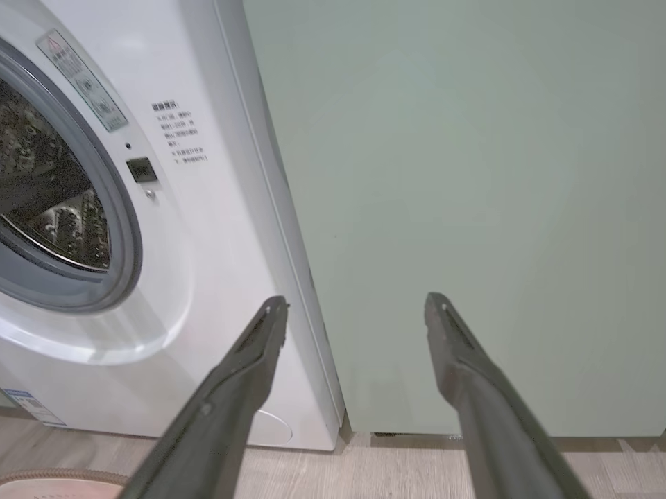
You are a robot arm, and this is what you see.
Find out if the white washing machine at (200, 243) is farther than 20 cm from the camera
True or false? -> true
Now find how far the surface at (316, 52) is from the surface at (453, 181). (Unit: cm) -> 13.4 cm
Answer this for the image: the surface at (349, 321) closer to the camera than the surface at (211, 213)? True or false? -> false
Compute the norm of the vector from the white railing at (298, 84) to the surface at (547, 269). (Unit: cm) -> There isn't a white railing in this view.
